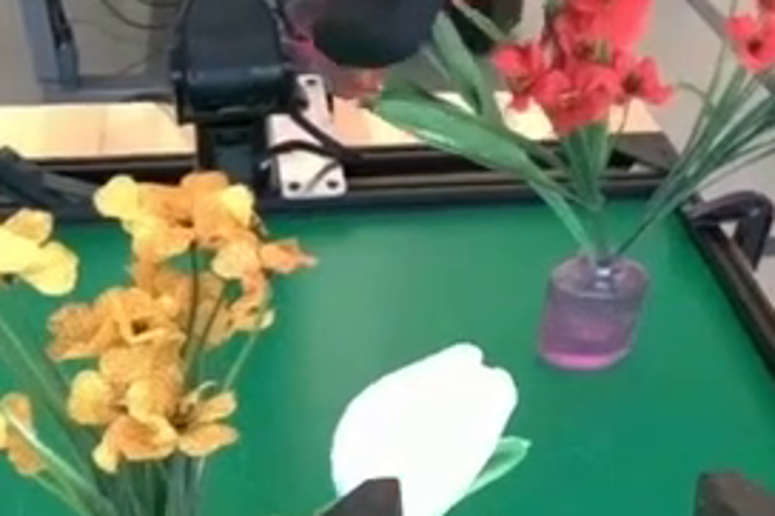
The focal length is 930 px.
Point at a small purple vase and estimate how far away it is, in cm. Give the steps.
Pixel: (594, 317)
Edge pixels: (580, 370), (603, 255)
Apparent span = √((603 − 580)² + (370 − 255)²) = 117 px
Physical span ≈ 8.1 cm
Distance from the camera = focal length × physical span ÷ apparent span = 930 × 8.1 ÷ 117 = 64.4 cm
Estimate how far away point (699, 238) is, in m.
0.75
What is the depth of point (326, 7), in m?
0.44
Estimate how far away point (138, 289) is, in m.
0.30
